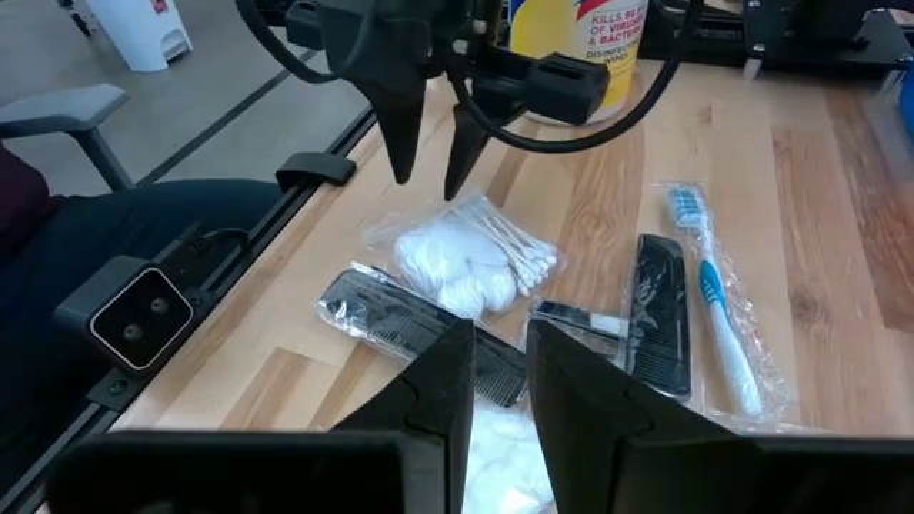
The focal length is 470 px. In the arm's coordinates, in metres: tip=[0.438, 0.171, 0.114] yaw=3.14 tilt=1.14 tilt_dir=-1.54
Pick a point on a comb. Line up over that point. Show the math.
Comb: at (366, 304)
Going straight down, the gripper lands at: (503, 488)
Gap right in the image ~ -0.068 m
Gap up in the image ~ 0.095 m
Image right, in the arm's axes = (cos(yaw), sin(yaw)) = (cos(3.14), sin(3.14)) = (-1.000, 0.002)
Image up, in the arm's axes = (-sin(yaw), cos(yaw)) = (-0.002, -1.000)
Move = gap right * image right + gap up * image up = -0.068 * (-1.000, 0.002) + 0.095 * (-0.002, -1.000) = (0.068, -0.095) m
New position = tip + move = (0.438, 0.171) + (0.068, -0.095) = (0.506, 0.076) m
Distance to move = sqrt(0.068**2 + (-0.095)**2) = 0.117 m
Lined up already (within 0.02 m)? 0.117 >= 0.02, so no
